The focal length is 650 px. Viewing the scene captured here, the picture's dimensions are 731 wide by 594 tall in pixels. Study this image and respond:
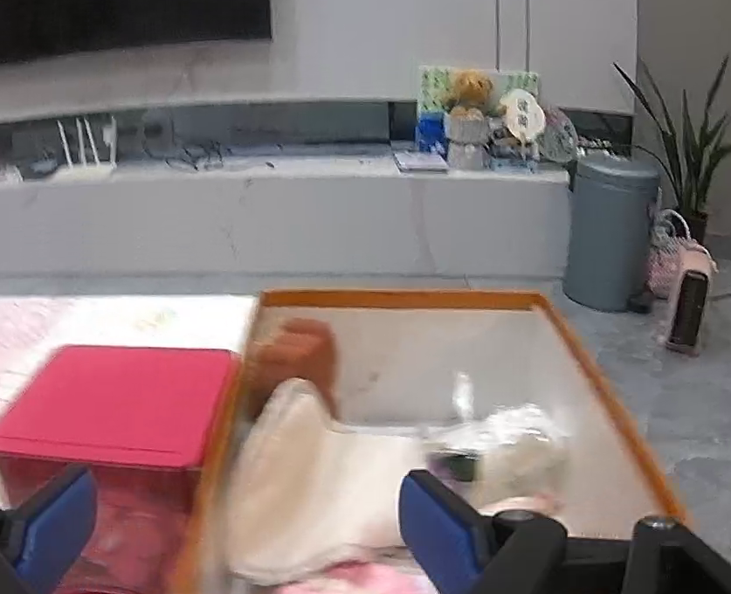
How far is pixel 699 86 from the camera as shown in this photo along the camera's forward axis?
1.93 m

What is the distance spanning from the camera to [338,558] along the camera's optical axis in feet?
0.98

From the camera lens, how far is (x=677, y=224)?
181.7cm

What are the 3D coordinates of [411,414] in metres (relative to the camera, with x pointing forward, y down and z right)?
(0.499, 0.090, 0.037)

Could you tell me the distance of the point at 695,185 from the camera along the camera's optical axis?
185.9cm

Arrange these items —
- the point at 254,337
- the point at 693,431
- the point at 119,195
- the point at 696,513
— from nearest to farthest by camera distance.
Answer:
the point at 254,337 → the point at 696,513 → the point at 693,431 → the point at 119,195

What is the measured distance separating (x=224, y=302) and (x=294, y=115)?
1.40 m

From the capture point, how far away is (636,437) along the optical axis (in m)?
0.30

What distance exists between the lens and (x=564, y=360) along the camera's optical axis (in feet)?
1.35

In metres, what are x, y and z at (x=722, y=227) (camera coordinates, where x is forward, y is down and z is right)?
(2.136, -0.260, 1.323)

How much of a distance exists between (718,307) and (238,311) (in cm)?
161.9

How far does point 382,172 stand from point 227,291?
0.55 metres

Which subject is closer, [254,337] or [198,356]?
[198,356]

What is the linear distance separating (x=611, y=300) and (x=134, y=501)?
163.9 cm

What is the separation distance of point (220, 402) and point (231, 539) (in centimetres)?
7.0

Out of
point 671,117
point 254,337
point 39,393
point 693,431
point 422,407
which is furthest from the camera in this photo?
point 671,117

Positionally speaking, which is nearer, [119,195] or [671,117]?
[119,195]

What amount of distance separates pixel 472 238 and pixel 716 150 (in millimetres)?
850

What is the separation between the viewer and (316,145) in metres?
2.03

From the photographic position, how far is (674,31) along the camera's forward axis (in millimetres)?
1862

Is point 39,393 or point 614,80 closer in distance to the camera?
point 39,393

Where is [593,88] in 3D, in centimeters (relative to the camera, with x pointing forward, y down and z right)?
(194.0, -66.1, 74.9)

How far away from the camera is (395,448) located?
38.4cm
